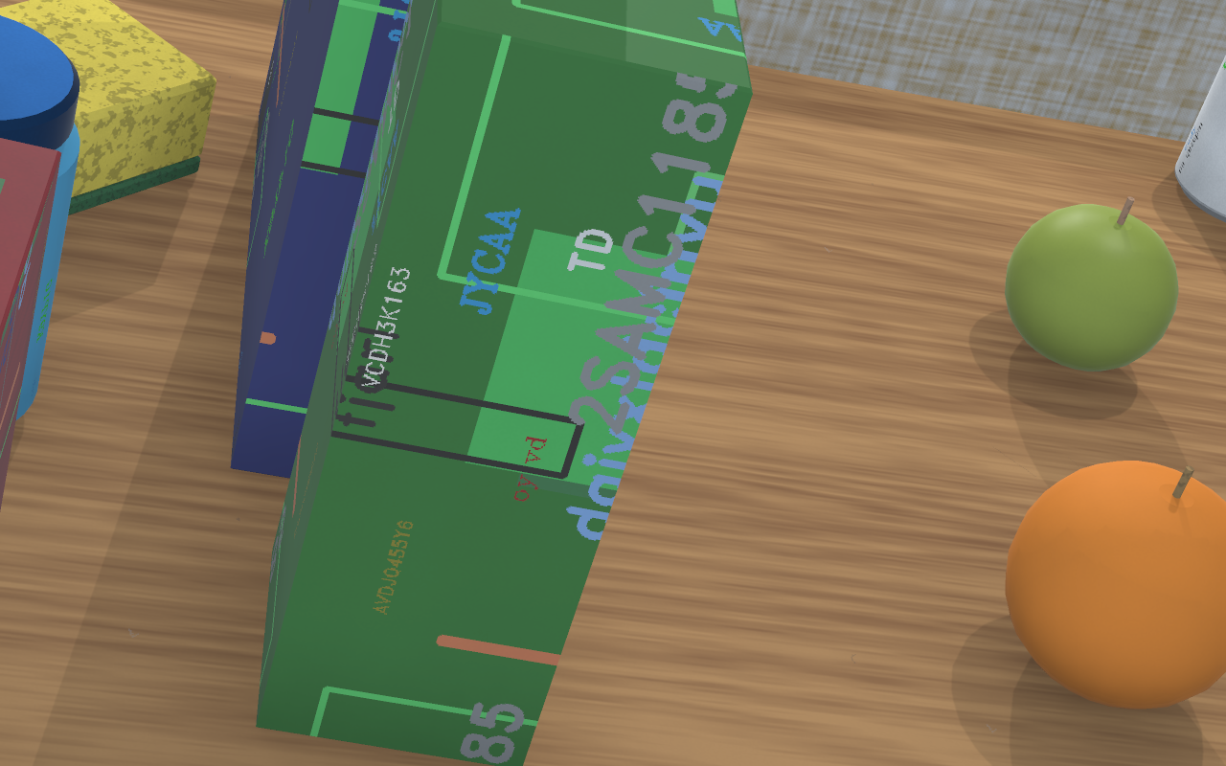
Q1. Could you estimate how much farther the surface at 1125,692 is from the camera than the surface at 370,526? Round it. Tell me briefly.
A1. The surface at 1125,692 is 11 cm farther back.

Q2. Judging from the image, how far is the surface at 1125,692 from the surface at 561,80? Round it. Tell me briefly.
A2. About 29 cm apart.

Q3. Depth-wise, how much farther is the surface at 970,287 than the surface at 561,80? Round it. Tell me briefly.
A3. About 39 cm further away.

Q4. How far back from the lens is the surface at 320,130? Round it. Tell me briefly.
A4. The surface at 320,130 sits about 69 cm away.

